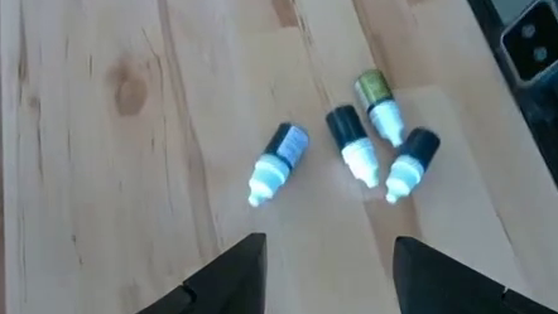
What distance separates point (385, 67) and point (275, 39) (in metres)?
0.075

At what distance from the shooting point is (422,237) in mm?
226

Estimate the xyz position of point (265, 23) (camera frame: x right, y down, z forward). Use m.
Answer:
(-0.008, -0.088, 0.277)

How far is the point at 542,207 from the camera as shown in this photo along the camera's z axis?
0.246m

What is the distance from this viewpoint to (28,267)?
0.639 feet

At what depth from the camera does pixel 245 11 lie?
0.279 metres

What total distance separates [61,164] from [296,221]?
0.126 metres

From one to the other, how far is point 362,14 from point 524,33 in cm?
10.8

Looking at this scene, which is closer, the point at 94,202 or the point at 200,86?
the point at 94,202

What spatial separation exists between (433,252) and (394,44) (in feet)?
0.732

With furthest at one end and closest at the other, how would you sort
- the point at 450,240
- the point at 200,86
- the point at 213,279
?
the point at 200,86, the point at 450,240, the point at 213,279

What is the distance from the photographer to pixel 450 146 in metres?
0.256

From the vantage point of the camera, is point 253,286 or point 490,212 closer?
point 253,286

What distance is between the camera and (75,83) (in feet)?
0.786

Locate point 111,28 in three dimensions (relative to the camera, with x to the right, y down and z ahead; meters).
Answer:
(-0.101, -0.078, 0.259)

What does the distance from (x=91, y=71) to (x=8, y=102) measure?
0.046 metres

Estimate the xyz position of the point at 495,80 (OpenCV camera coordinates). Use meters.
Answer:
(0.154, -0.055, 0.285)

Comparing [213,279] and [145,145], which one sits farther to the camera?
[145,145]

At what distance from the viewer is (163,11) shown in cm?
27.0

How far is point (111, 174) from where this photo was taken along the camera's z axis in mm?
219

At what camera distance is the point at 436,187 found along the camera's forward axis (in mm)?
242

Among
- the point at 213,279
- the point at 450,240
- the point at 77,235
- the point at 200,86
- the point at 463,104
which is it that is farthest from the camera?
the point at 463,104

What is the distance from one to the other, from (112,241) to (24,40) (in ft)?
0.437
